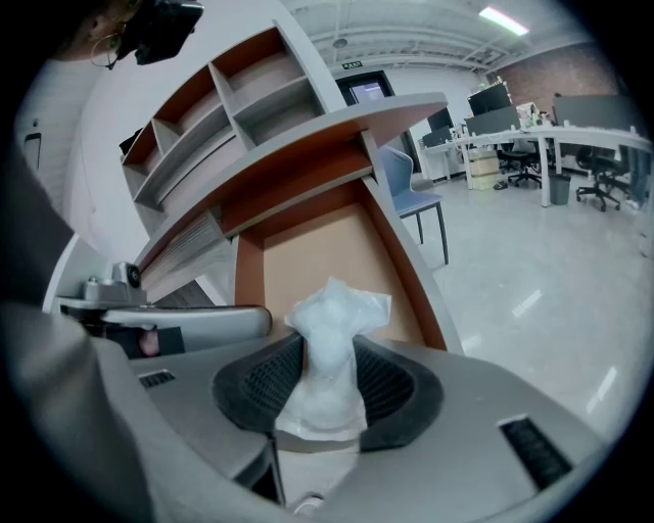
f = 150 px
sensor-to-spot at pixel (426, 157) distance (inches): 100
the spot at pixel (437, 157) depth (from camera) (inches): 99
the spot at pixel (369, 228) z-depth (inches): 8
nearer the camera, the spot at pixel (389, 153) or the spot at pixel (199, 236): spot at pixel (199, 236)
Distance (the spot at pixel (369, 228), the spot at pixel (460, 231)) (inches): 54
